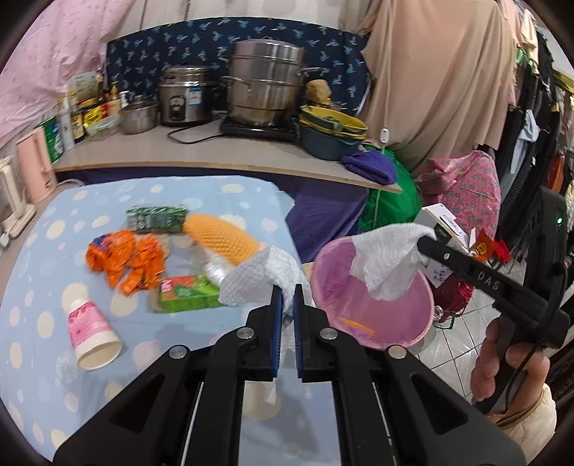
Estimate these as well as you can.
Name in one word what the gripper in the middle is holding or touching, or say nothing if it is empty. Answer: Cloth
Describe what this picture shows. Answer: Black robot arms hold thin white material over a table with a light blue dotted cover and scattered colourful items, with a pink tub beside it and pots on a counter behind.
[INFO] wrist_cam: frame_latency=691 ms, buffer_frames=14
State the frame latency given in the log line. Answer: The frame latency is 691 ms.
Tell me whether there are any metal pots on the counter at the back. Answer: Yes, there are metal pots on the back counter.
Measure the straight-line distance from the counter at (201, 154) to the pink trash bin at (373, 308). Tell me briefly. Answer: The distance from the counter at (201, 154) to the pink trash bin at (373, 308) is 61.8 centimetres.
